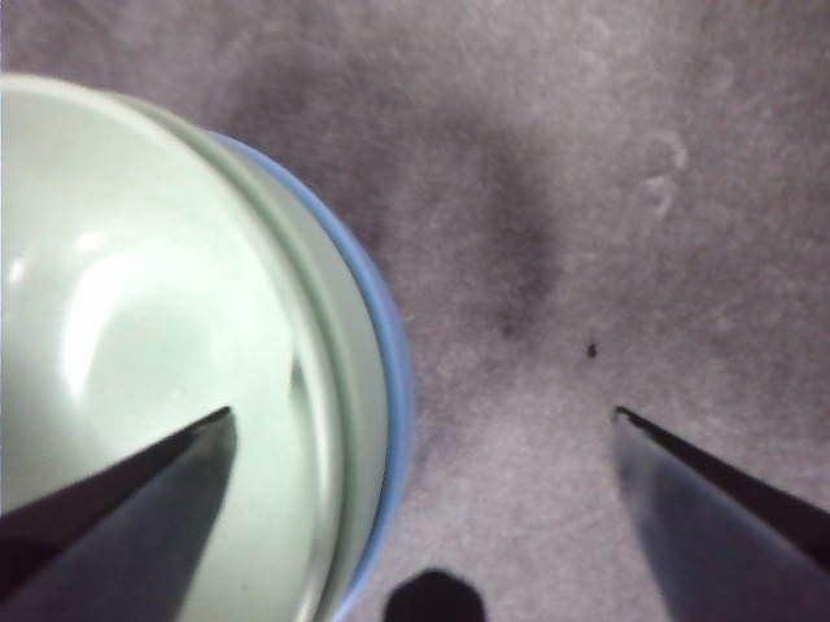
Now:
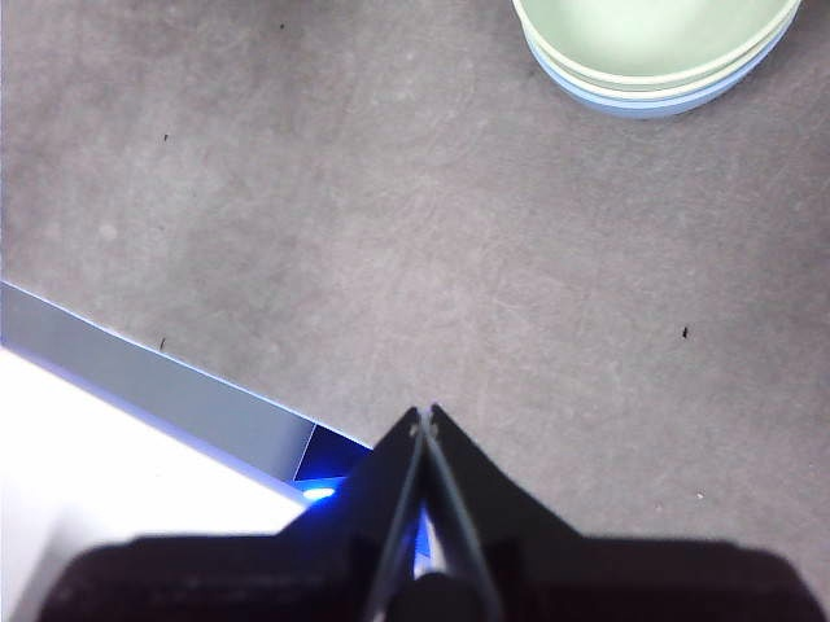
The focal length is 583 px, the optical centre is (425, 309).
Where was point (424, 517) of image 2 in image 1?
on the gripper
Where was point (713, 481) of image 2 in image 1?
out of view
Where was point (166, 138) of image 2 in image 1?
out of view
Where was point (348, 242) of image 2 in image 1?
out of view
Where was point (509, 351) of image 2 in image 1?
out of view
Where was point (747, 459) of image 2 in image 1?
out of view
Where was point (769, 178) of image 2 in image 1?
out of view
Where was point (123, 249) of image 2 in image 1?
out of view
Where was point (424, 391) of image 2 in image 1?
out of view
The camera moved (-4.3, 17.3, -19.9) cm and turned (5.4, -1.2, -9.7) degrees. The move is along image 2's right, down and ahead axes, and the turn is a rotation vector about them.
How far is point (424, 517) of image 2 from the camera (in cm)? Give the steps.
Match in image 1: it moves with the camera, so can't triangulate
Depth by eye ≈ 12.2 cm
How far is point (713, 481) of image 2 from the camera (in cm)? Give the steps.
Match in image 1: out of view, so can't triangulate
Depth by eye ≈ 30.9 cm
